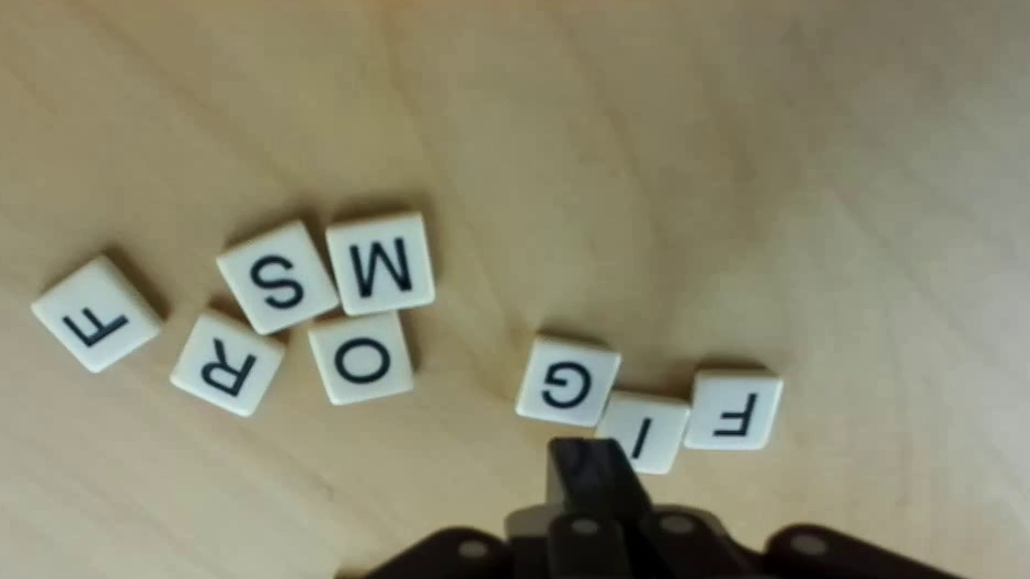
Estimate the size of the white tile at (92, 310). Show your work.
Actual size ≈ 1.8 cm
Edges: (65, 278), (128, 354)
Size in pixels = sqrt((128 - 65)^2 + (354 - 278)^2) = 99 px
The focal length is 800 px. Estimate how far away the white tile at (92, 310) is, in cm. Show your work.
Distance from the camera = focal length * actual size / size in pixels = 800 * 1.8 / 99 = 14.5 cm
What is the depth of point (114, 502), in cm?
18.7
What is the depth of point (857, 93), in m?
0.146
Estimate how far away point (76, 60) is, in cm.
14.0
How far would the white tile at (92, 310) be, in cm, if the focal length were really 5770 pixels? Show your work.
Distance from the camera = focal length * actual size / size in pixels = 5770 * 1.8 / 99 = 104.9 cm
